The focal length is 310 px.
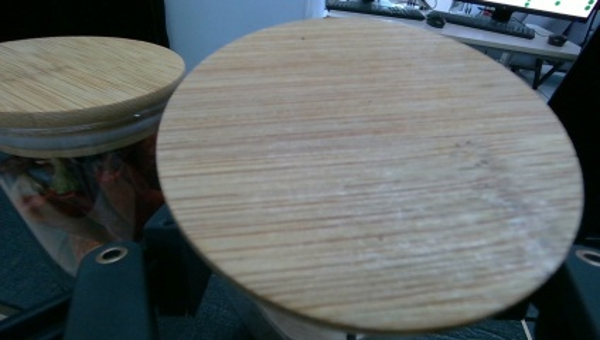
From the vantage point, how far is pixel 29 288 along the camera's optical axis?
32.8 centimetres

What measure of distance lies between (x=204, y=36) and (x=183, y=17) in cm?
13.0

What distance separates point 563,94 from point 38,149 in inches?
53.38

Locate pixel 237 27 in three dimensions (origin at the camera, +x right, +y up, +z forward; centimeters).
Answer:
(-32.3, 73.8, 158.8)

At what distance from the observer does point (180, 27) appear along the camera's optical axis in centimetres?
159.6

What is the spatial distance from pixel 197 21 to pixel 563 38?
161.5cm

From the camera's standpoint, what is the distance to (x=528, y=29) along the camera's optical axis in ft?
4.273

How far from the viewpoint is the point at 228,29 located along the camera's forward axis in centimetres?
159.2

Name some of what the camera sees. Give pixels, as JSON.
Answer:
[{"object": "bamboo lid", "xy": [368, 170]}]

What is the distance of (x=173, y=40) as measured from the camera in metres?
1.633

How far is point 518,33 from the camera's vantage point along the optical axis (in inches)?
49.02

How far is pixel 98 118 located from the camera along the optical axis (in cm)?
7.0

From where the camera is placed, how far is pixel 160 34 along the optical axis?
1.536m

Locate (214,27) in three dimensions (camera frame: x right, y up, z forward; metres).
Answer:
(-0.442, 0.741, 1.592)
